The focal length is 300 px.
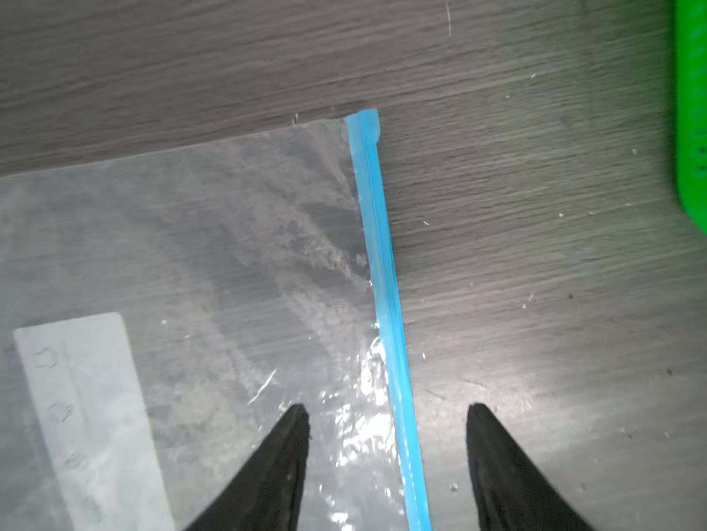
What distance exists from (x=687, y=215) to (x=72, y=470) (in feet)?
1.039

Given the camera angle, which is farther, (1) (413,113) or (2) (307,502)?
(2) (307,502)

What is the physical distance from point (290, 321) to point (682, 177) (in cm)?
18.9

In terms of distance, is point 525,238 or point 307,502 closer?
point 525,238

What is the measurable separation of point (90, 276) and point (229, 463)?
0.105 m

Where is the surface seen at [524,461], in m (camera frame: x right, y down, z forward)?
(0.044, 0.046, 0.073)

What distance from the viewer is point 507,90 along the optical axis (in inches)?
4.92

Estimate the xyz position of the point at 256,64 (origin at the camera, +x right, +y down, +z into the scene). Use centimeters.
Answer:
(-4.1, -8.2, 13.1)

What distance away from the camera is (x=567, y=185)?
0.128 meters

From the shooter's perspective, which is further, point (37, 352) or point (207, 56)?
point (37, 352)

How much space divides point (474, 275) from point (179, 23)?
6.57 inches

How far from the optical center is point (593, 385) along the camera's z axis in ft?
0.457

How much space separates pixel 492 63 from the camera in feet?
0.407

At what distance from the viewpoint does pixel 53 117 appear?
140 mm

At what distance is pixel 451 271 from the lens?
137mm

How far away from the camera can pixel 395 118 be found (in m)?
0.130

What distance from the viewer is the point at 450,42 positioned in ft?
0.408

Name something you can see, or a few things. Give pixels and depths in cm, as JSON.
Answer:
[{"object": "zipper strip", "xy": [375, 239], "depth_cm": 13.4}]
